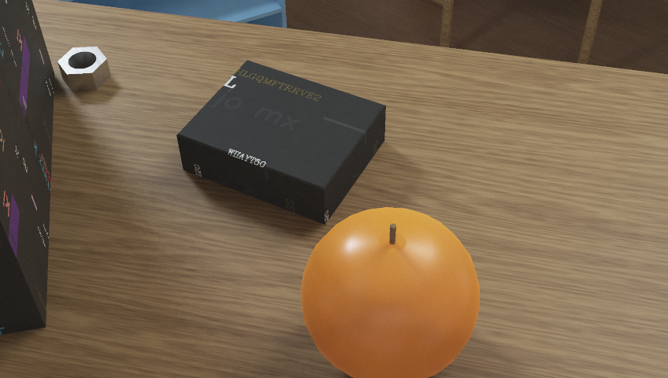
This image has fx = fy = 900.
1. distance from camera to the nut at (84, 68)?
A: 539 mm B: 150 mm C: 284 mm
A
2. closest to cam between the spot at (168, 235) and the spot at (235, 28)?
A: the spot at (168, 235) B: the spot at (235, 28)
A
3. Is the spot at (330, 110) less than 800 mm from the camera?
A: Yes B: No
A
